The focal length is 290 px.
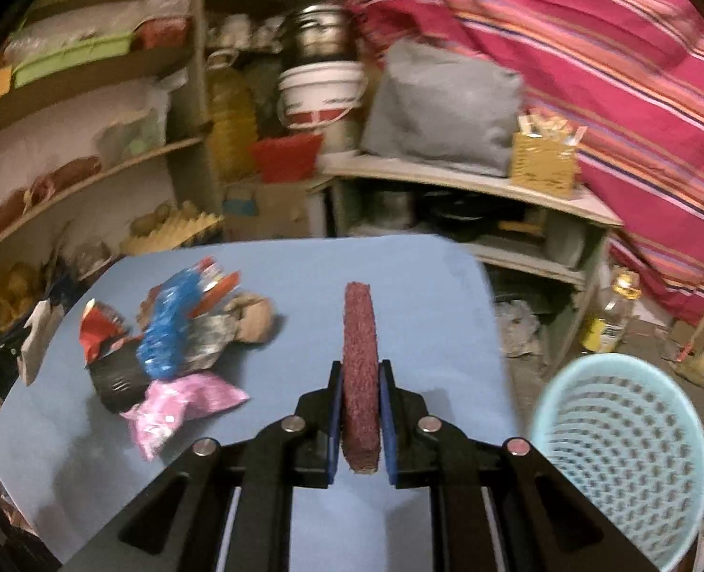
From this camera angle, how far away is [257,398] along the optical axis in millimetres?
241

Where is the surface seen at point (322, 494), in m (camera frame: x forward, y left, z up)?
(0.167, 0.022, -0.147)

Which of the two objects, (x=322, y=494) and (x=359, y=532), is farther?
(x=322, y=494)

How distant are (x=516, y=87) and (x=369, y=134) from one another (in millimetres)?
499

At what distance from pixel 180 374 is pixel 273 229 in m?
0.619

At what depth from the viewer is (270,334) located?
0.312 meters

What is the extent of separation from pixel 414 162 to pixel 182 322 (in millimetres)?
748

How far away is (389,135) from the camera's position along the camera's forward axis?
82.3 cm

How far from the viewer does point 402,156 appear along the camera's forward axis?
81.9 centimetres

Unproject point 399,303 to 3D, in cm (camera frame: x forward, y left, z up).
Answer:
(34.4, -5.6, -2.0)

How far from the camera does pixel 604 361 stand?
0.682 ft

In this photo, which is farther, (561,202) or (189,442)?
(561,202)

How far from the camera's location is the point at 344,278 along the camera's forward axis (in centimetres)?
39.3

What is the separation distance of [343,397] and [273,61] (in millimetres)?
1240

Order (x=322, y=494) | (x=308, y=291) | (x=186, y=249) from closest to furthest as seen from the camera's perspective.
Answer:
1. (x=322, y=494)
2. (x=308, y=291)
3. (x=186, y=249)

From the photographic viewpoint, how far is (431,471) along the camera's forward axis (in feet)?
0.197

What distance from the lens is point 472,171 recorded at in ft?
2.170

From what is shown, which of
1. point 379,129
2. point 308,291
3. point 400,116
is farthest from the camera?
point 379,129

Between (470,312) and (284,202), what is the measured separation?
0.570 metres

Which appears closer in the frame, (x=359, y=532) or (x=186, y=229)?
(x=359, y=532)

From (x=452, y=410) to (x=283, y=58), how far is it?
43.38 inches

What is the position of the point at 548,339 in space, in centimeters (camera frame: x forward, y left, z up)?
(80.1, -65.5, -17.5)

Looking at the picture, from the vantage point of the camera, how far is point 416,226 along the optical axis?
85.6cm
